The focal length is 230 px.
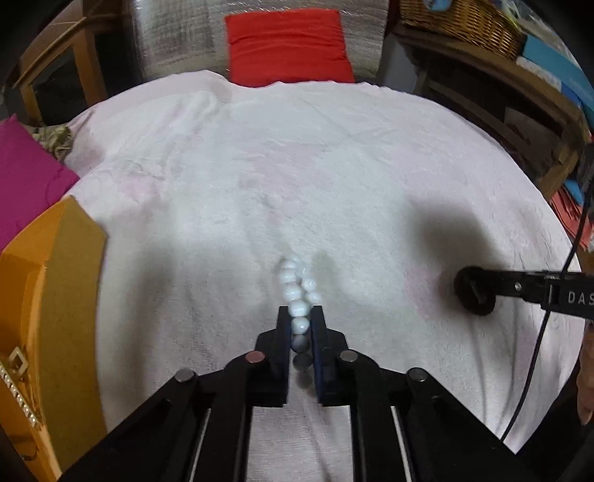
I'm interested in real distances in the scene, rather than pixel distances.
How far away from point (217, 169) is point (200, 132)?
127 millimetres

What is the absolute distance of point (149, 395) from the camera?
0.10 meters

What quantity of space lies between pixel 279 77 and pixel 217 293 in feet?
2.13

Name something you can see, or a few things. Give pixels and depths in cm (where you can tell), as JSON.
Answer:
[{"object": "red cushion", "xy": [287, 46]}, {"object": "pale pink towel", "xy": [297, 167], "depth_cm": 21.4}, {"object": "wicker basket", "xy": [463, 22]}, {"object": "pale cloth", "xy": [259, 167], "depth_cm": 21.5}]

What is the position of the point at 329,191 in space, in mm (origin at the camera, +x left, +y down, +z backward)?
(-29, -56, -196)

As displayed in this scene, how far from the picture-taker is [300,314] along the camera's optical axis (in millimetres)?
115

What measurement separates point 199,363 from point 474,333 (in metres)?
0.19

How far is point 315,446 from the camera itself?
9.4 centimetres

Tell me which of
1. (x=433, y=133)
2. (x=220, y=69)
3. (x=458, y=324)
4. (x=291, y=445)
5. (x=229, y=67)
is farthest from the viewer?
(x=220, y=69)

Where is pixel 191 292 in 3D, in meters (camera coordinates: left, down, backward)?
(0.075, 0.027, -0.148)

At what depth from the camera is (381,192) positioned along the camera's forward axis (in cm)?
19.8

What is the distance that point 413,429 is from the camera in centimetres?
4.4

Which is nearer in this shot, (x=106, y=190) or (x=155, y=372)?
(x=155, y=372)

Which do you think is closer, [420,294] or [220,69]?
[420,294]

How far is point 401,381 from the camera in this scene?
2.61 inches

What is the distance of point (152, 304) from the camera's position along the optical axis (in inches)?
5.51

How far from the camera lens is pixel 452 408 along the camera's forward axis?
0.04m

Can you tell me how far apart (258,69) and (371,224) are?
2.078 ft
